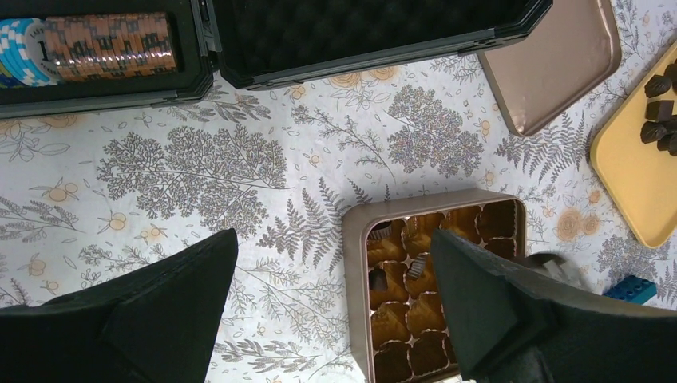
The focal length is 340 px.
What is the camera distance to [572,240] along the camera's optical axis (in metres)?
0.46

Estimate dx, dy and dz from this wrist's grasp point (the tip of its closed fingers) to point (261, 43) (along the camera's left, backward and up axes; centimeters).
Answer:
(5.6, -10.3, 13.1)

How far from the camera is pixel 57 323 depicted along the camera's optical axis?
54 millimetres

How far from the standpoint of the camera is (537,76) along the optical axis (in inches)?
15.74

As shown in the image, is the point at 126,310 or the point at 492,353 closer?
the point at 126,310

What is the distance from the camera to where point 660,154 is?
19.17 inches

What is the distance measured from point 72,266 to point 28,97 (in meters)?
0.14

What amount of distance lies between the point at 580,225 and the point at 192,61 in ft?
1.66

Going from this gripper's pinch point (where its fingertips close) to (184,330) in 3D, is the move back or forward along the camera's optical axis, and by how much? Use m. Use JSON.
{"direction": "back", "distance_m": 0.051}

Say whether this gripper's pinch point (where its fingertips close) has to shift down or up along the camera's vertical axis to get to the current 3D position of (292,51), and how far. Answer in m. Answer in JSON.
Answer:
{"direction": "up", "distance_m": 0.122}

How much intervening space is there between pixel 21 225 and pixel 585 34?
0.61m

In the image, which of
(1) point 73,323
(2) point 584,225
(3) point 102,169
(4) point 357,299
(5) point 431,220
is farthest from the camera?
(2) point 584,225

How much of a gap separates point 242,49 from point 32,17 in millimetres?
126

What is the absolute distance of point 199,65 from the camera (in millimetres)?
245

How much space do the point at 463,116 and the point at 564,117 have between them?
15.2cm

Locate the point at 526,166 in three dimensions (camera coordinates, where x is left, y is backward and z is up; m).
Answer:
(-0.228, -0.417, 0.035)

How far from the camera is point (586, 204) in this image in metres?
0.46

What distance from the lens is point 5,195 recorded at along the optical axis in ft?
0.86

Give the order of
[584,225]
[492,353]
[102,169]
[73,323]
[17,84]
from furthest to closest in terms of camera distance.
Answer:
[584,225]
[102,169]
[17,84]
[492,353]
[73,323]

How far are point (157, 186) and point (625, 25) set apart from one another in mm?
578

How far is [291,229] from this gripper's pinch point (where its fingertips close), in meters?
0.19

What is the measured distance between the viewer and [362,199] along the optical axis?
357 millimetres

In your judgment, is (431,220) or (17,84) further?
(431,220)

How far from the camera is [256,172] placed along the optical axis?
318mm

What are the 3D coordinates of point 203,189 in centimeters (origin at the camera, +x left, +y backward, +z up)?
(12.2, -30.6, 0.5)

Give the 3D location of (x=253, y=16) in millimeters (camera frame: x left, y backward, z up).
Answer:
(64, -249, 131)
